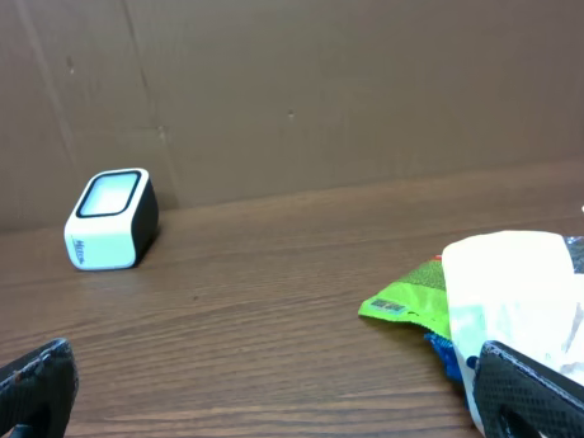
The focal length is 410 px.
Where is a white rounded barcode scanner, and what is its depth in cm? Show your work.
Pixel: (112, 226)
Endpoints: (69, 219), (158, 219)
Apparent span = 158 - 69 = 89 px
True span ≈ 11.1 cm
Distance from the camera = focal length · true span / apparent span = 410 · 11.1 / 89 = 51.1 cm
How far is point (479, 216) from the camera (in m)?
0.49
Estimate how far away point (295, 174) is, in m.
0.63
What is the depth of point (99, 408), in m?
0.32
